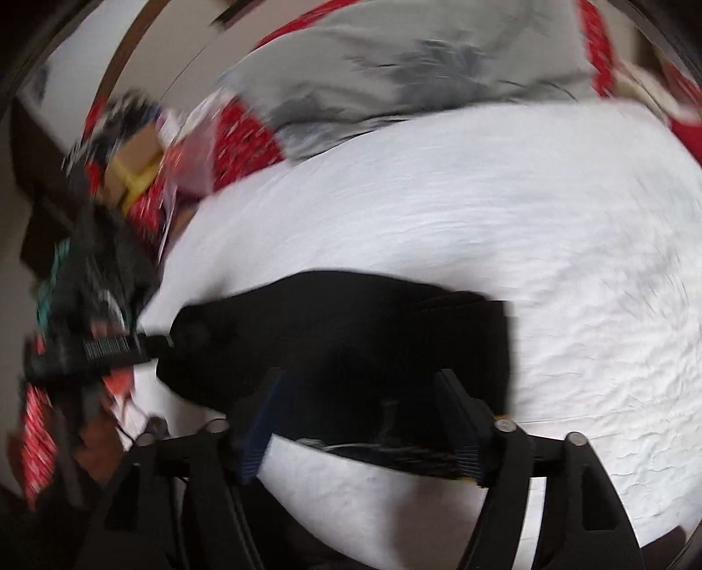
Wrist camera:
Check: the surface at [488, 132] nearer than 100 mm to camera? No
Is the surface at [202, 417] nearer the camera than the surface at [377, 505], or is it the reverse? The surface at [377, 505] is in front.
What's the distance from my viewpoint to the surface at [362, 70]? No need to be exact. Close to 310 mm.
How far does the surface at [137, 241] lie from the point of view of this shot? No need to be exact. 614 mm or so.
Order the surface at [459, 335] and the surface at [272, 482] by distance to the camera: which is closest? It's the surface at [459, 335].
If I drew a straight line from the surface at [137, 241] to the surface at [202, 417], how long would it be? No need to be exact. 685 mm
